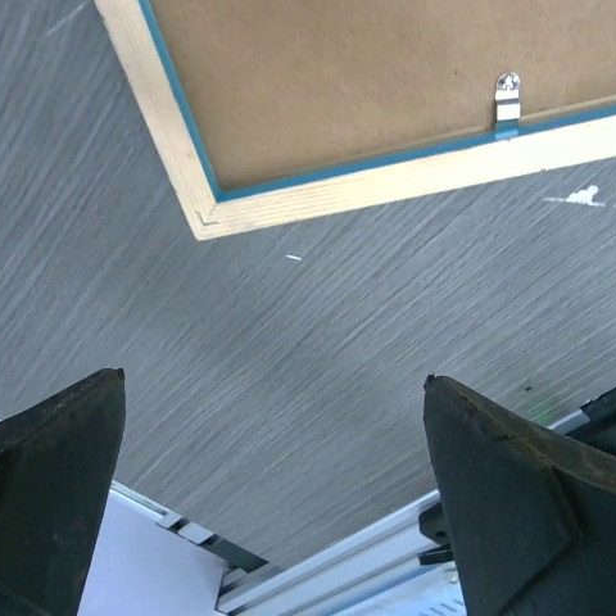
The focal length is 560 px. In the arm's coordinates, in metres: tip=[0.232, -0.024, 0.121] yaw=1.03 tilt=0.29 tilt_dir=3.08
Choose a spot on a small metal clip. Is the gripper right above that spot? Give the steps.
Small metal clip: pixel (507, 90)
Where the gripper would land: (308, 222)
Error right in the picture ~ 0.070 m
Error up in the picture ~ 0.052 m
Picture right, in the arm's axes = (cos(yaw), sin(yaw)) = (cos(1.03), sin(1.03)) = (0.515, 0.857)
Picture up, in the arm's axes = (-sin(yaw), cos(yaw)) = (-0.857, 0.515)
Move = error right * picture right + error up * picture up = 0.070 * (0.515, 0.857) + 0.052 * (-0.857, 0.515) = (-0.009, 0.087) m
Goal = tip + move = (0.232, -0.024) + (-0.009, 0.087) = (0.223, 0.063) m
Distance to move = sqrt((-0.009)**2 + 0.087**2) = 0.087 m
Lined up (within 0.02 m)? 0.087 >= 0.02, so no
